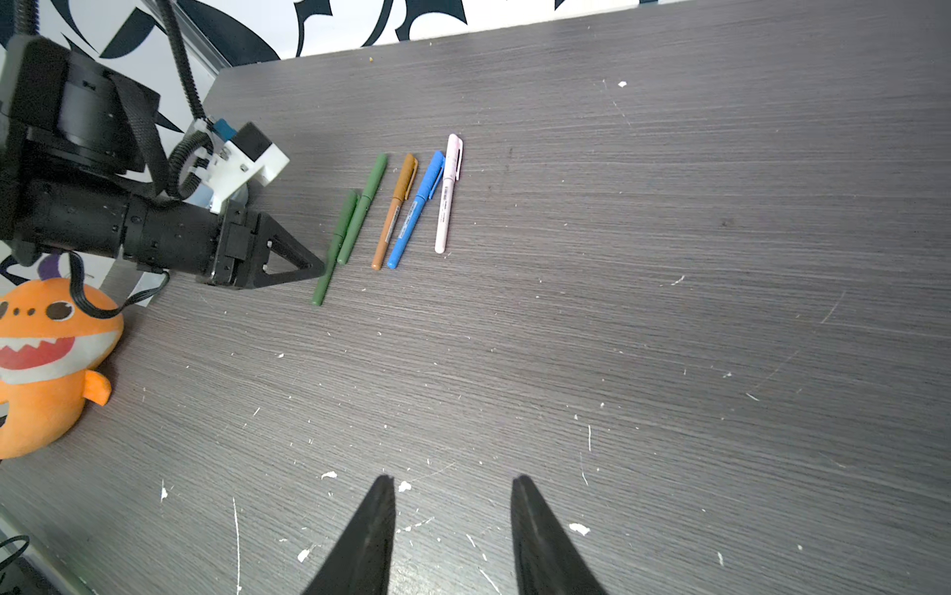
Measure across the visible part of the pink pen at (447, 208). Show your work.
True size ≈ 13.6 cm
Edges: (442, 253), (456, 135)
Size in the image = √((456 - 442)² + (253 - 135)²) = 119 px
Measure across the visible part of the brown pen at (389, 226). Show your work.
True size ≈ 13.7 cm
Edges: (376, 269), (413, 156)
Size in the image = √((413 - 376)² + (269 - 156)²) = 119 px
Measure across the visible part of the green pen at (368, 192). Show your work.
True size ≈ 14.1 cm
Edges: (339, 263), (385, 154)
Size in the image = √((385 - 339)² + (263 - 154)²) = 118 px
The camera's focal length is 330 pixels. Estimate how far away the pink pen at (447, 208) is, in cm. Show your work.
Depth = focal length · true size / size in the image = 330 · 13.6 / 119 = 37.7 cm
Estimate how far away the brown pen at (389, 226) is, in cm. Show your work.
Depth = focal length · true size / size in the image = 330 · 13.7 / 119 = 38.0 cm
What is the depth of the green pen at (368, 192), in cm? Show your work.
Depth = focal length · true size / size in the image = 330 · 14.1 / 118 = 39.4 cm
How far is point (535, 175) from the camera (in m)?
0.34
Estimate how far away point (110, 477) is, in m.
0.40
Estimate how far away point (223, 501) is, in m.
0.33
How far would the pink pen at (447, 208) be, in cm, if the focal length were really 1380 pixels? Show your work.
Depth = focal length · true size / size in the image = 1380 · 13.6 / 119 = 157.7 cm
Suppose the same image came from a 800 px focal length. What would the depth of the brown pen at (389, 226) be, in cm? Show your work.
Depth = focal length · true size / size in the image = 800 · 13.7 / 119 = 92.1 cm
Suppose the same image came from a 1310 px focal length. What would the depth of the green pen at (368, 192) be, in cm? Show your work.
Depth = focal length · true size / size in the image = 1310 · 14.1 / 118 = 156.5 cm
